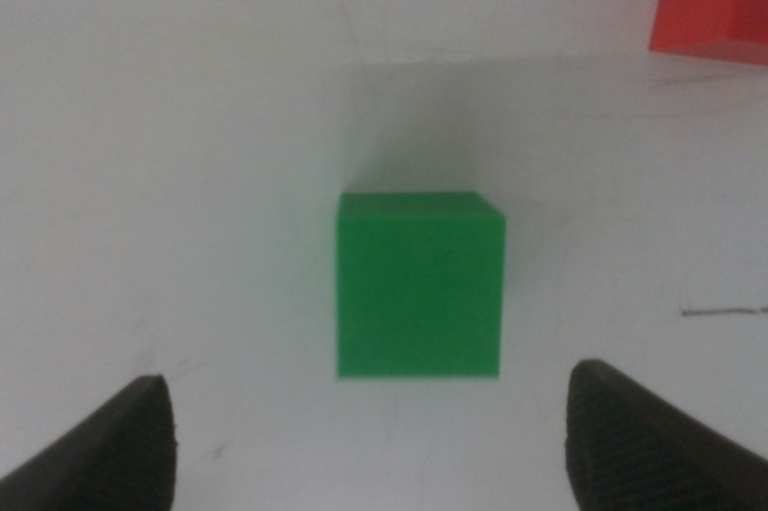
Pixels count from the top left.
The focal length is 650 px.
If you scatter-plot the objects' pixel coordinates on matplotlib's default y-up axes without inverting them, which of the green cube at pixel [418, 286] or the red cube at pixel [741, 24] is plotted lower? the red cube
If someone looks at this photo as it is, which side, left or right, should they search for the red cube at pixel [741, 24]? right
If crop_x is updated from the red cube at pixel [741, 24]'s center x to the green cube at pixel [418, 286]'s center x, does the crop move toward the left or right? left
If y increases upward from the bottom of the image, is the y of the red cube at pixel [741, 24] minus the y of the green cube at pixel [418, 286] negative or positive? positive
